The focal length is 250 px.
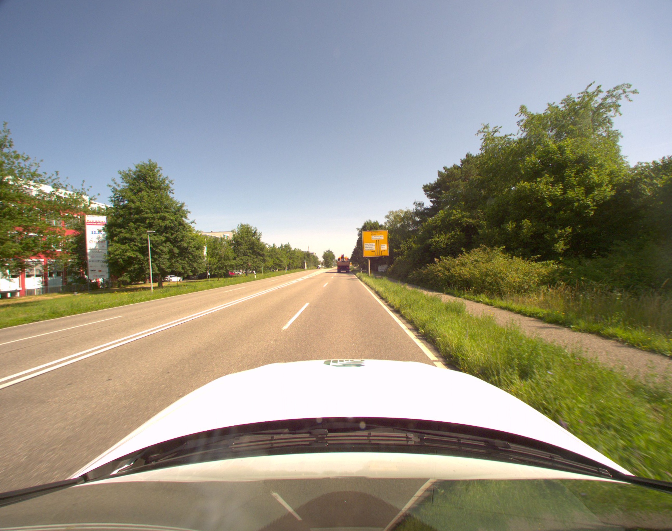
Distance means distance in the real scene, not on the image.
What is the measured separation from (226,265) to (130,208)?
18164mm

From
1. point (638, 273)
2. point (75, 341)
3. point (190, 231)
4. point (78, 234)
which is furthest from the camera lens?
point (78, 234)

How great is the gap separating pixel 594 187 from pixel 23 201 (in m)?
33.7

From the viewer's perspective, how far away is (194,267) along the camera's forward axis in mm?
30040

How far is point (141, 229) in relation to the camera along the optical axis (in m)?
24.8

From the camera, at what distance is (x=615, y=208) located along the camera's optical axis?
44.0ft

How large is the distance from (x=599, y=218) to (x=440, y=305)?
530 inches

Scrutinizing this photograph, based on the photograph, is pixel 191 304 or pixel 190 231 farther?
pixel 190 231

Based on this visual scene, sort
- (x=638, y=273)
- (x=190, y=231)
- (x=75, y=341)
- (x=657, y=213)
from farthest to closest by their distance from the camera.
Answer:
(x=190, y=231), (x=657, y=213), (x=638, y=273), (x=75, y=341)

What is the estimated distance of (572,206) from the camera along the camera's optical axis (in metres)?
13.6

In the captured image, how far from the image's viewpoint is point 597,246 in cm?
1330

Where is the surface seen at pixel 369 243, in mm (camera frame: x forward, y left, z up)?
(31805, -3653, 2606)

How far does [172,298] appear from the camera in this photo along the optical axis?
15.5m

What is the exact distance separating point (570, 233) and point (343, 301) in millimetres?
13242

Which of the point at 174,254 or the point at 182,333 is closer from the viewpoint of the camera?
the point at 182,333

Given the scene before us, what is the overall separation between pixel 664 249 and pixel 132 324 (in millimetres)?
19005

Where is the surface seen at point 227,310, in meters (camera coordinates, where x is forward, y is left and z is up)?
(8.76, 3.96, -1.60)

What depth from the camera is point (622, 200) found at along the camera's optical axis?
1311cm

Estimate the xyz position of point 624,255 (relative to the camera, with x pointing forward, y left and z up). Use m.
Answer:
(9.99, -11.29, 0.34)

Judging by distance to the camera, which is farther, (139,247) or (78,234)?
(78,234)

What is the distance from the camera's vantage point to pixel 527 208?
50.9 feet

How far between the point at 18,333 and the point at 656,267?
67.2 feet

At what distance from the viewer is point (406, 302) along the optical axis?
779 centimetres
